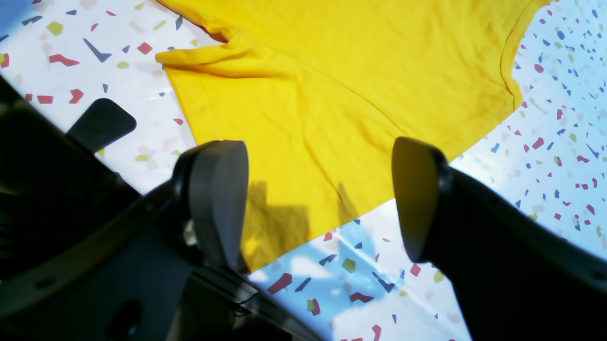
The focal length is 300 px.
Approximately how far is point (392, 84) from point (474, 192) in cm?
22.8

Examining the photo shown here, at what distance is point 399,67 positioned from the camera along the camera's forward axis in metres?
0.29

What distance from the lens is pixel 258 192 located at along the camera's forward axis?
0.758 ft

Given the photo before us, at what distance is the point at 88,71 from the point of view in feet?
0.75

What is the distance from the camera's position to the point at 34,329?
0.151ft

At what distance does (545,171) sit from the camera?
12.46 inches

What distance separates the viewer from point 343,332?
227 millimetres

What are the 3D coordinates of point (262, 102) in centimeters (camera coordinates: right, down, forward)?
(-3.4, -5.7, 24.6)

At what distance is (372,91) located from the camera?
271mm

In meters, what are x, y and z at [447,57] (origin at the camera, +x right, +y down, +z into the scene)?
(0.154, -0.121, 0.308)

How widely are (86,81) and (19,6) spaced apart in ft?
0.25

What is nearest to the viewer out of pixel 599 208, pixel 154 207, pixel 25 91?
pixel 154 207

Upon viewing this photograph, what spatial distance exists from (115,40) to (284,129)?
152mm

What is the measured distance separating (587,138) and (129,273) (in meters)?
0.48

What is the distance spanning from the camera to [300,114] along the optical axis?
251mm

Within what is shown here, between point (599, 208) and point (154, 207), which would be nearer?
point (154, 207)

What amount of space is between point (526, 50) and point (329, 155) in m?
0.31

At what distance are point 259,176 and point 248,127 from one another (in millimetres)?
42

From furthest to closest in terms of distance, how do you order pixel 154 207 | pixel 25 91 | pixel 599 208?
pixel 599 208, pixel 25 91, pixel 154 207

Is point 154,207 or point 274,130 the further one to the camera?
point 274,130

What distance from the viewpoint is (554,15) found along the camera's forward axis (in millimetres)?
374

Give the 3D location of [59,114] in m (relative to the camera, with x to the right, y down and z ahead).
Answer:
(-0.178, -0.041, 0.220)
